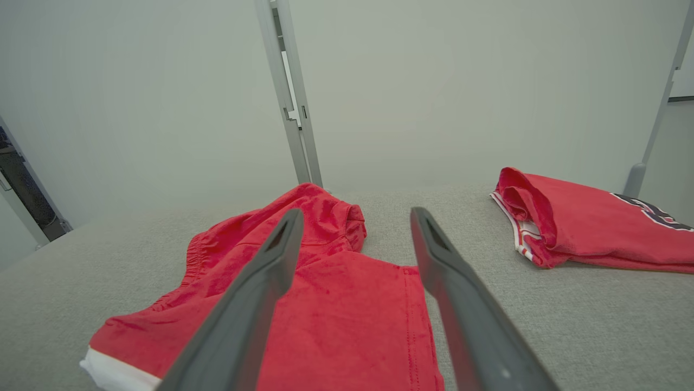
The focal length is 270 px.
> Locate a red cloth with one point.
x=336, y=304
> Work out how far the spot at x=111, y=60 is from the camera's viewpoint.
roughly 74.3 cm
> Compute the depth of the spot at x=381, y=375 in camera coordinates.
roughly 20.0 cm
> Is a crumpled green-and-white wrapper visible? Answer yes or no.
no
